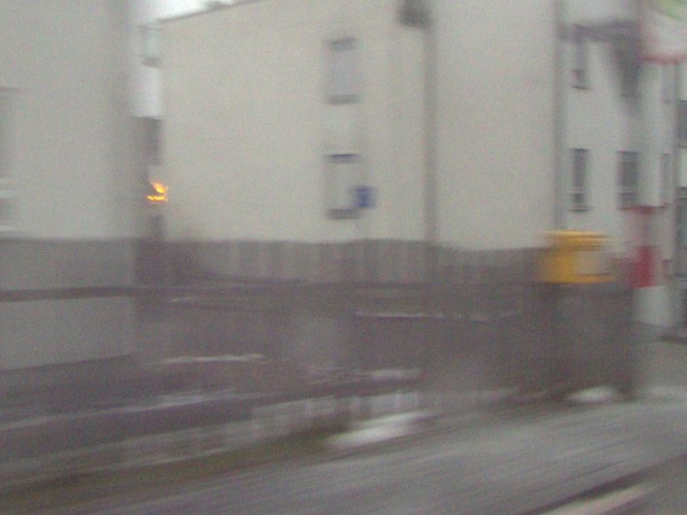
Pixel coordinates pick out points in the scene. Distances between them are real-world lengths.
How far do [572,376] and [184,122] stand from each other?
19.5 m

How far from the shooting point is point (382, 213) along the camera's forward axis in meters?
22.3

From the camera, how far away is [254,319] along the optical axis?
5.64 m

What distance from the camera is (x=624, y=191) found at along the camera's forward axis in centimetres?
2412

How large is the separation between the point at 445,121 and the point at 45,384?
17.5m

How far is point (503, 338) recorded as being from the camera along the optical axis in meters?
7.80

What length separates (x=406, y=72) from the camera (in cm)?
2214

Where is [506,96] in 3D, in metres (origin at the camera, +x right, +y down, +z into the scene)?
(3.63, -3.58, 21.87)

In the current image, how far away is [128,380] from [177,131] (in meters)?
20.5

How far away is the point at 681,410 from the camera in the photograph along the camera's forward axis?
8179mm

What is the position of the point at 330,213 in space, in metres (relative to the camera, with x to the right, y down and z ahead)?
(-0.39, -1.06, 23.32)

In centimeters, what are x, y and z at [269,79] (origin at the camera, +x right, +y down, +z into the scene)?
(-203, -454, 2432)

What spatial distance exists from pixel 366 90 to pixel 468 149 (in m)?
2.79

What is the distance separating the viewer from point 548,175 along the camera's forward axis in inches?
841

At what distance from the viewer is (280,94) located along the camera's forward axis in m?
24.1

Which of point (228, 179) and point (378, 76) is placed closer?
point (378, 76)

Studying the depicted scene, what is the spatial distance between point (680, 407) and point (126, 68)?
544 cm

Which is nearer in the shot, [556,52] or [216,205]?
[556,52]

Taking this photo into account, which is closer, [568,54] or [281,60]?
[568,54]

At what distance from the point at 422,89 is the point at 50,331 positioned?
19.0 meters

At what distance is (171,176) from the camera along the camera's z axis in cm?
2697

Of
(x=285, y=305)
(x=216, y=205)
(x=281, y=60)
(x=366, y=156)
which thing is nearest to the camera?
(x=285, y=305)

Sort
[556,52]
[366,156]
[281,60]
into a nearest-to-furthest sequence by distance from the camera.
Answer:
[556,52]
[366,156]
[281,60]
